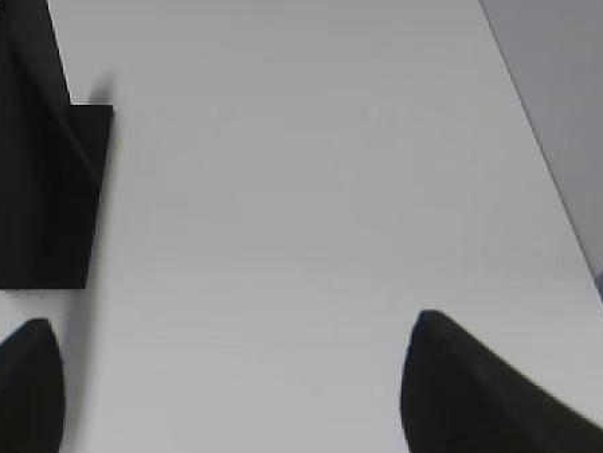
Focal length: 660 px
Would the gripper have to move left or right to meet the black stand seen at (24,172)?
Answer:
I'm going with left.
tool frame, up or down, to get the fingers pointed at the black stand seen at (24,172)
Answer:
The gripper should go down.
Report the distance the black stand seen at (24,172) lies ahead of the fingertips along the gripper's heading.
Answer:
I'd say 9.4 in.
